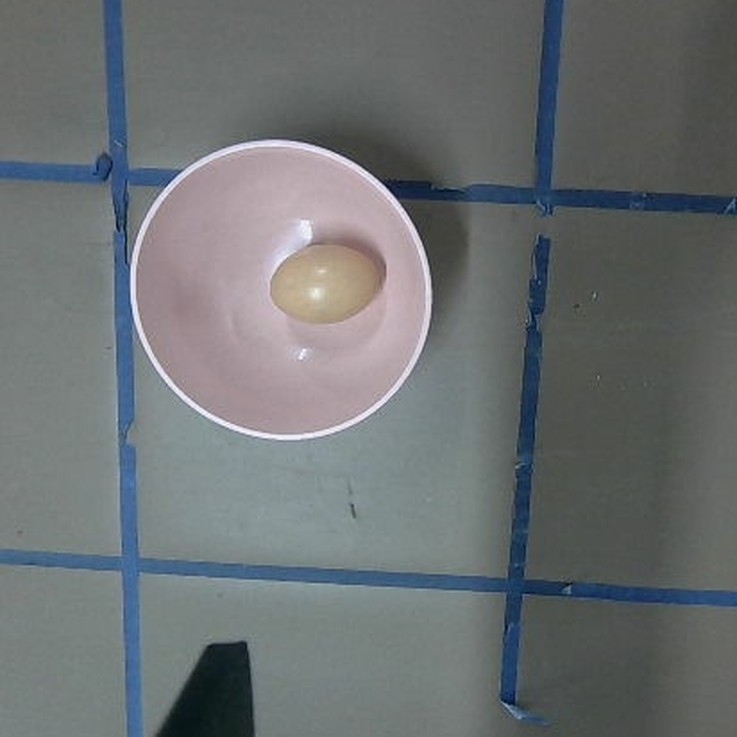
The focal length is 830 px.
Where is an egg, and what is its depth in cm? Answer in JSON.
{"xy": [324, 281], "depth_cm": 43.7}
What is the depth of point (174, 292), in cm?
43.6
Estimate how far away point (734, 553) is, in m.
0.503
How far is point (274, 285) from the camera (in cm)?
44.9
